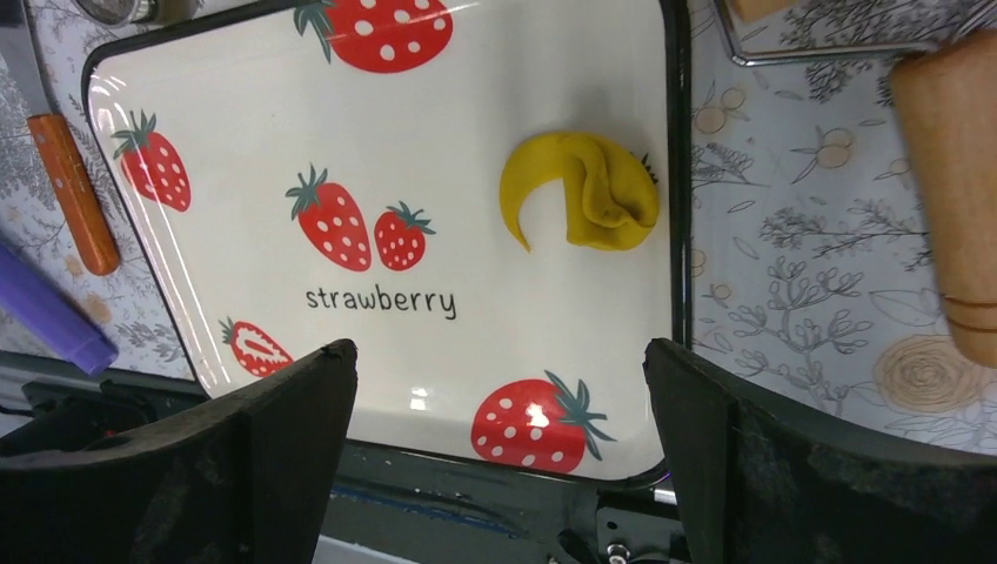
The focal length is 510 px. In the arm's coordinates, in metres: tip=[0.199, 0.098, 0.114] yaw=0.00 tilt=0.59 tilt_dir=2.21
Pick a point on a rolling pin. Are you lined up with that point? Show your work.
Rolling pin: at (943, 81)
Where the gripper would land: (585, 241)
Gap right in the image ≈ 0.110 m
Gap up in the image ≈ 0.072 m
Image right, in the arm's axes = (cos(yaw), sin(yaw)) = (cos(0.00), sin(0.00)) = (1.000, 0.000)
Image up, in the arm's axes = (-sin(yaw), cos(yaw)) = (0.000, 1.000)
Move = gap right × image right + gap up × image up = 0.110 × (1.000, 0.000) + 0.072 × (0.000, 1.000) = (0.110, 0.072) m
Goal = tip + move = (0.199, 0.098) + (0.110, 0.072) = (0.309, 0.170) m
Length of the move = √(0.110² + 0.072²) = 0.131 m
Lined up (within 0.02 m)? 0.131 ≥ 0.02, so no
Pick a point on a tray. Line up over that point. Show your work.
Tray: at (372, 120)
Where the gripper would land: (585, 241)
Gap right in the image ≈ -0.112 m
Gap up in the image ≈ 0.051 m
Image right, in the arm's axes = (cos(yaw), sin(yaw)) = (cos(0.00), sin(0.00)) = (1.000, 0.000)
Image up, in the arm's axes = (-sin(yaw), cos(yaw)) = (0.000, 1.000)
Move = gap right × image right + gap up × image up = -0.112 × (1.000, 0.000) + 0.051 × (0.000, 1.000) = (-0.112, 0.051) m
Goal = tip + move = (0.199, 0.098) + (-0.112, 0.051) = (0.087, 0.149) m
Length of the move = √((-0.112)² + 0.051²) = 0.123 m
Lined up before moving (within 0.02 m)? 0.123 ≥ 0.02, so no
